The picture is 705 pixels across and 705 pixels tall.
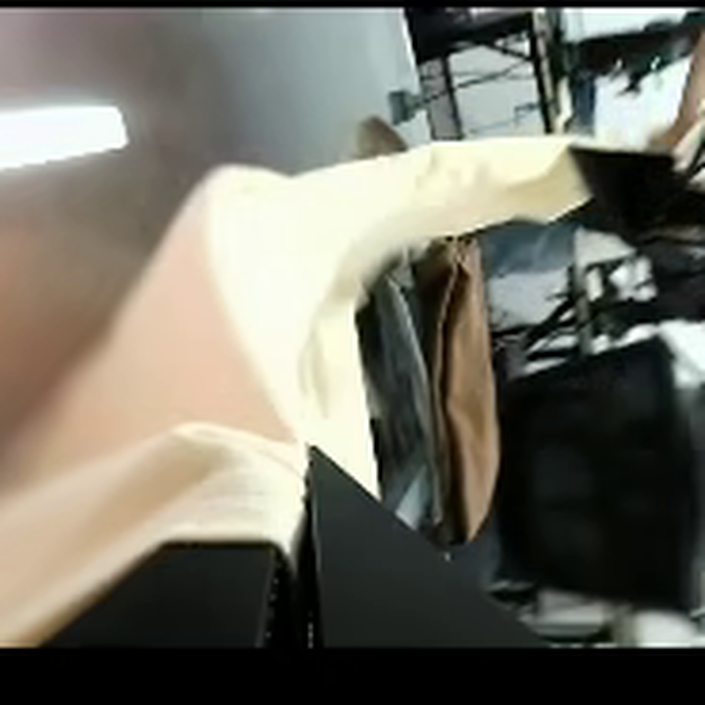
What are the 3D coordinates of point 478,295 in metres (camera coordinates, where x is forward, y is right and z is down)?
(0.992, 0.134, -0.061)

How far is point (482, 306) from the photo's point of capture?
1.018 m

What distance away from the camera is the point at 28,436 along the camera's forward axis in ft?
1.292

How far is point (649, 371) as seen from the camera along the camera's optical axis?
1681 mm

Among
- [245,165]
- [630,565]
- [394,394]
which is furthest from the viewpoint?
[630,565]

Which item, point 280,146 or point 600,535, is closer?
point 280,146

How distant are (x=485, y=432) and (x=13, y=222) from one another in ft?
2.408

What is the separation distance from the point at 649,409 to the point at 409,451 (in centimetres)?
85.4

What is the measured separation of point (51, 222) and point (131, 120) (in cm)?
11.7

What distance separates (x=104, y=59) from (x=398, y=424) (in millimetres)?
517

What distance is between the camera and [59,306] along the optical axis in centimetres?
42.8

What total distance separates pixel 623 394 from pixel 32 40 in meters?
1.426

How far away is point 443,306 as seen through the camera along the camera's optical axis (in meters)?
0.949

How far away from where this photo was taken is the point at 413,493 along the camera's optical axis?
0.959 metres

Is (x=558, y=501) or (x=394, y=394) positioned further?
(x=558, y=501)

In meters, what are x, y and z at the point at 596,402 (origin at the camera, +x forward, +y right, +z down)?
(1.722, 0.449, 0.091)

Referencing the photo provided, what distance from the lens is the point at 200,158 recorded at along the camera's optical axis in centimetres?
59.0

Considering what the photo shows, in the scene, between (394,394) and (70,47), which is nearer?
(70,47)

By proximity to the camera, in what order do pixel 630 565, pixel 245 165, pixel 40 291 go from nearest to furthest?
pixel 40 291 → pixel 245 165 → pixel 630 565

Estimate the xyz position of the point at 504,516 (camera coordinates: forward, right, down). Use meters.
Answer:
(1.758, 0.288, 0.311)

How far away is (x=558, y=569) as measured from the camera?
170.9 centimetres

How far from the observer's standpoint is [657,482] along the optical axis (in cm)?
163.9
